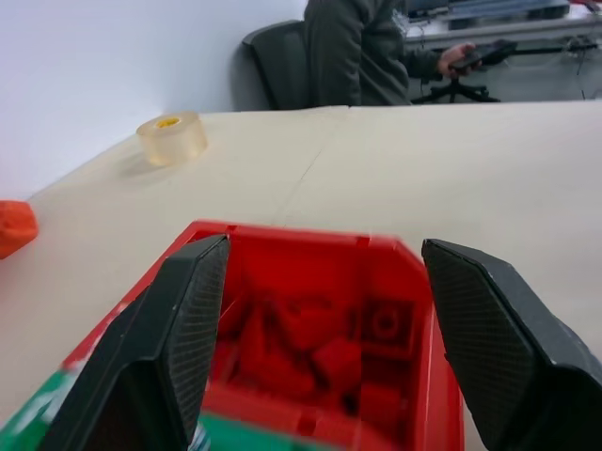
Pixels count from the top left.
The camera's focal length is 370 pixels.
> How far does the camera sit from the spot at pixel (x=132, y=163)? No need to be exact. Say it as you would aloud.
Sixty-six centimetres
> Give me the range from the camera to the spot at pixel (x=279, y=53). No need to be exact. Say it as you would aloud.
Ninety-five centimetres
> How far does the camera sit from the spot at pixel (x=150, y=145)? No need to be exact. Say it as you would aloud.
Fifty-nine centimetres
> Quick one: depth of the spot at pixel (x=198, y=132)? No need to be exact. Say it as you would aloud.
Sixty-two centimetres
> I wonder if the spot at pixel (x=326, y=175) is further away from the camera than the spot at pixel (x=367, y=243).
Yes
> Depth reading at the spot at pixel (x=270, y=315)? No need to be exact. Say it as you would aloud.
Twenty-six centimetres
